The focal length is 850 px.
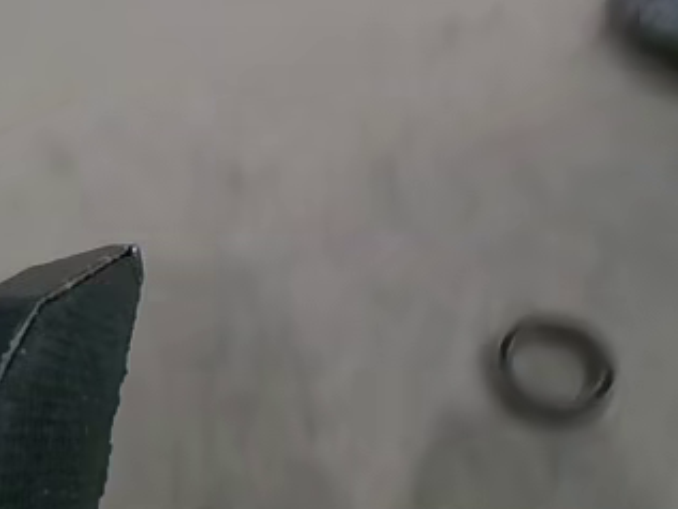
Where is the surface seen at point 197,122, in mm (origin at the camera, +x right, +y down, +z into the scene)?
(-31, -29, 183)

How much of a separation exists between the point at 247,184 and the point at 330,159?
19mm

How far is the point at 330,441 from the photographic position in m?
0.130

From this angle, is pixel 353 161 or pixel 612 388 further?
pixel 353 161

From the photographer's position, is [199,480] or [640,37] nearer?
[199,480]

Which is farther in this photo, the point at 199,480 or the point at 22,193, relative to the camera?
the point at 22,193

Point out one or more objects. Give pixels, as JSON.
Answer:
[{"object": "small loose ring", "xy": [555, 371]}]

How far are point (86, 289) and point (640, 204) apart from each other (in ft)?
0.387

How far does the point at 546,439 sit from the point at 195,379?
0.183 ft

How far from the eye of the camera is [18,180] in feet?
0.551

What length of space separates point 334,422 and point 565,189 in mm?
72

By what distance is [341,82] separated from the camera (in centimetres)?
19.5

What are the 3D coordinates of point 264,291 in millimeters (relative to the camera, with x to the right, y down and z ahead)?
(-13, 6, 150)

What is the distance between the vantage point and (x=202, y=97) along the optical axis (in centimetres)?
18.9

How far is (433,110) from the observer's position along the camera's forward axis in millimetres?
188

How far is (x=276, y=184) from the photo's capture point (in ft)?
0.555

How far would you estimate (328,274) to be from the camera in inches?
6.02

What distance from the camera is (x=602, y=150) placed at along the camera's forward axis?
0.178 metres
